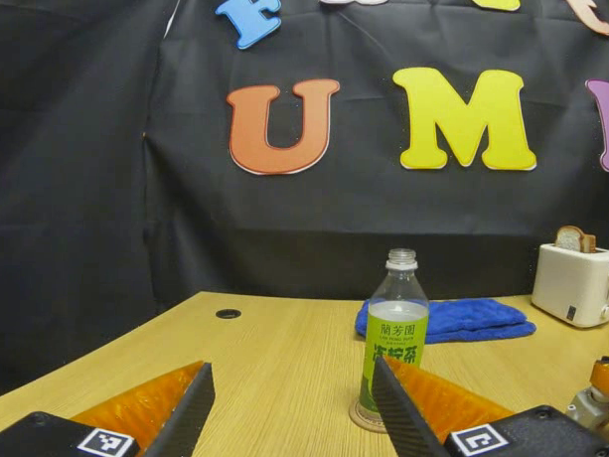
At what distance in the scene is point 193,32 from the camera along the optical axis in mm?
864

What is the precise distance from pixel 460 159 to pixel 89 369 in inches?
33.80

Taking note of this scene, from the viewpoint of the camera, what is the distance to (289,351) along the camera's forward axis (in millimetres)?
470

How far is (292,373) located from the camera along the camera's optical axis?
398 millimetres

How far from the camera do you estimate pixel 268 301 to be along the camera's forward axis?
2.407 ft

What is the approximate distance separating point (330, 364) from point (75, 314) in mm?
653

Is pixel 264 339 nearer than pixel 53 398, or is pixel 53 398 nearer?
pixel 53 398

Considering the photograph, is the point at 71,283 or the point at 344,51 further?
the point at 344,51

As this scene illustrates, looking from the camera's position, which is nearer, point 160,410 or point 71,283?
point 160,410

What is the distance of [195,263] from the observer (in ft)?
2.715

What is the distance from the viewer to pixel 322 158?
752 mm

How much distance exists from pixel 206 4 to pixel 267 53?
45.4cm

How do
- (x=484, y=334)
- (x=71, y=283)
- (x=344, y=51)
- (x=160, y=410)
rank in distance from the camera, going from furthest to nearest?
1. (x=344, y=51)
2. (x=71, y=283)
3. (x=484, y=334)
4. (x=160, y=410)

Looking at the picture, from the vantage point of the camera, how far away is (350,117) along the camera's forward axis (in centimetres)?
74.1

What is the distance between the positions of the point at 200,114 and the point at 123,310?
0.672 metres

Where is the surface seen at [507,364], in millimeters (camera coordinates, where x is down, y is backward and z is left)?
(226, -363, -307)

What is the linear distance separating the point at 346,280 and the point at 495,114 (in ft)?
1.997

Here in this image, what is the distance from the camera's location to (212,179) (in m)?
0.807

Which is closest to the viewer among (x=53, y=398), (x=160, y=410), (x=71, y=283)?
(x=160, y=410)

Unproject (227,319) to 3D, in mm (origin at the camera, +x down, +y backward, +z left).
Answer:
(209, -605, 156)

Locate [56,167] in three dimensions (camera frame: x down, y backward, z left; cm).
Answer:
(-17.9, -59.9, 61.5)

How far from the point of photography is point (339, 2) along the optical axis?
2.474 ft

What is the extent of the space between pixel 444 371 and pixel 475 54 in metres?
0.868
